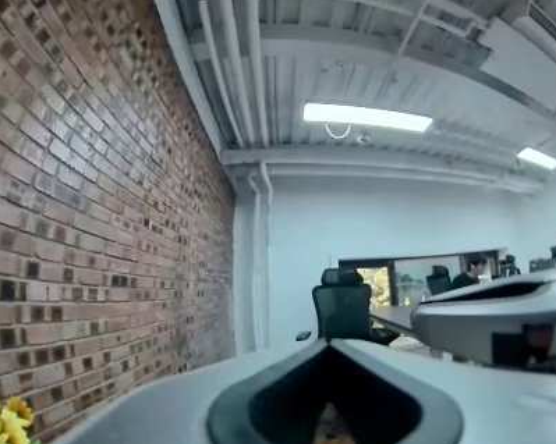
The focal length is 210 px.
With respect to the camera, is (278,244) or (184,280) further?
(278,244)

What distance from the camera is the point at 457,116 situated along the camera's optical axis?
5.783 ft

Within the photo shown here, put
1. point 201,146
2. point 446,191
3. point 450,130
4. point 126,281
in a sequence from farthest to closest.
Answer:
point 446,191
point 450,130
point 201,146
point 126,281

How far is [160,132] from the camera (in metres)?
1.080

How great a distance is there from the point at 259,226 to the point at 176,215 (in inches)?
50.54

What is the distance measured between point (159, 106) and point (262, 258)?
175.3 cm

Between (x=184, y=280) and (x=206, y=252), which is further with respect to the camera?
(x=206, y=252)

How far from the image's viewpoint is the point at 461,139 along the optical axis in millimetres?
2097

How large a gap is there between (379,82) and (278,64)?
3.160 feet

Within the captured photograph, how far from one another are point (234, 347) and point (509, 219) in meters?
5.075

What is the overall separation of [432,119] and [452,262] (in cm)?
231.3

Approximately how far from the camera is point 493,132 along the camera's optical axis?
178.5 cm

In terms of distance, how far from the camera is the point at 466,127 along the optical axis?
6.162 ft

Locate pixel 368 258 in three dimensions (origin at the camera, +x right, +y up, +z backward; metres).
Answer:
(1.146, -0.461, -2.464)

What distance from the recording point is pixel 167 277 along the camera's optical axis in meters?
1.133

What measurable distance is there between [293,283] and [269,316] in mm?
473

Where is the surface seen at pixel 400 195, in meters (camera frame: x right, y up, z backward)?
(1.771, 0.413, -2.710)

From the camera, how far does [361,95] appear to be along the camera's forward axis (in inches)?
72.51

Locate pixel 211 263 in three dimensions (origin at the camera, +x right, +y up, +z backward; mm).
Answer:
(-600, -364, -1843)

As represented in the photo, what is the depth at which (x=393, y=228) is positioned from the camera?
8.424 feet

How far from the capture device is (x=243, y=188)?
288.2cm

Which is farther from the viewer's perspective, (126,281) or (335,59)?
(335,59)

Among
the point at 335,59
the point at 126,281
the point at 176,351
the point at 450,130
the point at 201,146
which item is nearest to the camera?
the point at 126,281
